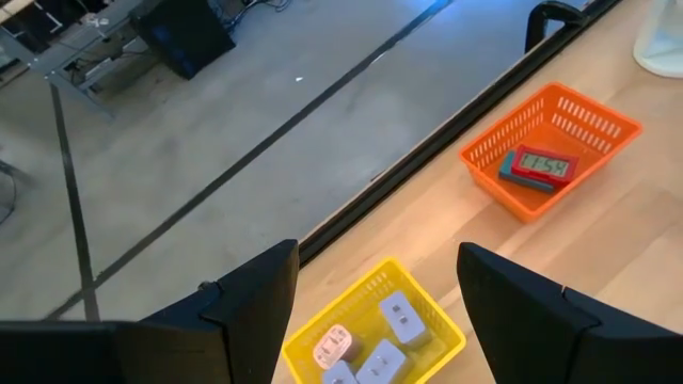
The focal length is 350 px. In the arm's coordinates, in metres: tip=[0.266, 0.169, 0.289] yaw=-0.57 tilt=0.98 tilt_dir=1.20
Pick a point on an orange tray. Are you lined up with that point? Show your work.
Orange tray: pixel (600, 124)
Going straight down, the gripper lands at: (437, 368)
Error right in the picture ≈ 0.215 m
Error up in the picture ≈ 0.237 m
Picture right, in the arm's axes = (cos(yaw), sin(yaw)) = (cos(-0.57), sin(-0.57)) = (0.842, -0.540)
Picture up, in the arm's axes = (-sin(yaw), cos(yaw)) = (0.540, 0.842)
Move = error right × picture right + error up × picture up = 0.215 × (0.842, -0.540) + 0.237 × (0.540, 0.842) = (0.309, 0.083) m
New position = tip + move = (0.266, 0.169) + (0.309, 0.083) = (0.575, 0.252) m
Distance to move = √(0.309² + 0.083²) = 0.320 m
Lined up (within 0.02 m)? 0.320 ≥ 0.02, so no
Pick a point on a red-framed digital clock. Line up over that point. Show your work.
Red-framed digital clock: pixel (543, 164)
Going straight down, the gripper lands at: (437, 368)
Error right in the picture ≈ 0.148 m
Error up in the picture ≈ 0.203 m
Picture right, in the arm's axes = (cos(yaw), sin(yaw)) = (cos(-0.57), sin(-0.57)) = (0.842, -0.540)
Picture up, in the arm's axes = (-sin(yaw), cos(yaw)) = (0.540, 0.842)
Move = error right × picture right + error up × picture up = 0.148 × (0.842, -0.540) + 0.203 × (0.540, 0.842) = (0.234, 0.091) m
New position = tip + move = (0.266, 0.169) + (0.234, 0.091) = (0.500, 0.260) m
Distance to move = √(0.234² + 0.091²) = 0.251 m
Lined up before moving (within 0.02 m)? 0.251 ≥ 0.02, so no
